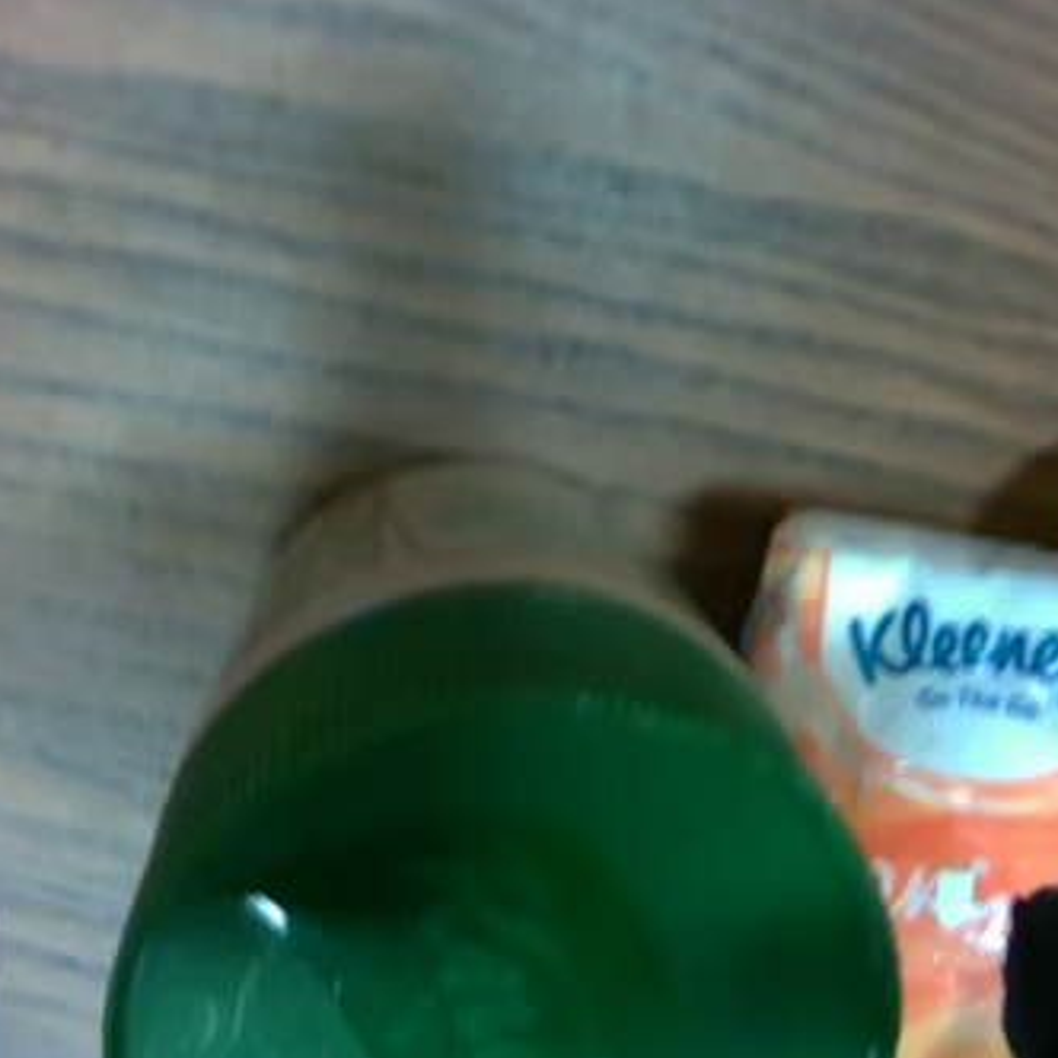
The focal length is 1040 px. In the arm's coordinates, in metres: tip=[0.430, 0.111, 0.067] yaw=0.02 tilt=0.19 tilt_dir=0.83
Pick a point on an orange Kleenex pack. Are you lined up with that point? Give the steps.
Orange Kleenex pack: pixel (989, 677)
Going straight down, the gripper lands at: (514, 935)
Offset right in the image ~ 0.057 m
Offset up in the image ~ 0.014 m
Image right, in the arm's axes = (cos(yaw), sin(yaw)) = (cos(0.02), sin(0.02)) = (1.000, 0.020)
Image up, in the arm's axes = (-sin(yaw), cos(yaw)) = (-0.020, 1.000)
Move = offset right * image right + offset up * image up = 0.057 * (1.000, 0.020) + 0.014 * (-0.020, 1.000) = (0.057, 0.015) m
Target = tip + move = (0.430, 0.111) + (0.057, 0.015) = (0.487, 0.126) m
Length of the move = sqrt(0.057**2 + 0.015**2) = 0.059 m
Lined up (within 0.02 m)? 0.059 >= 0.02, so no
